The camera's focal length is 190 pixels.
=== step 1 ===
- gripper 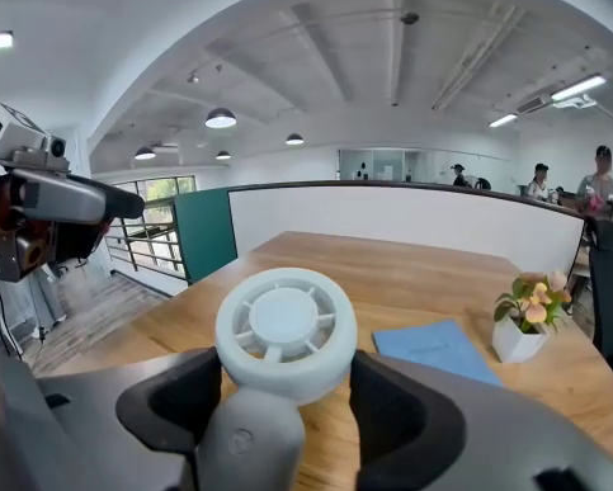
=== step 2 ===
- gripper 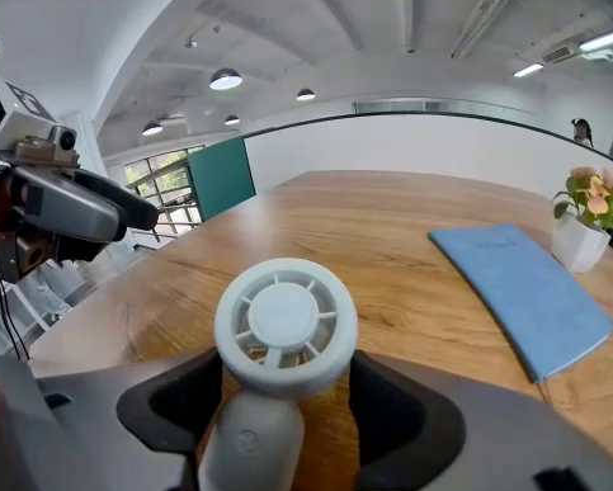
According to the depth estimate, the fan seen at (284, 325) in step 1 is 7.8 cm from the camera.
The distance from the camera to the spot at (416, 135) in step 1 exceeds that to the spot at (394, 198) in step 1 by 443.7 cm.
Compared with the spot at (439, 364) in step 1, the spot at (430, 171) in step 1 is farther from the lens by 524.6 cm.
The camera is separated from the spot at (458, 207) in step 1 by 65.1 cm.
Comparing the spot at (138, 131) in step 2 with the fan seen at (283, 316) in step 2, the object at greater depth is the spot at (138, 131) in step 2.
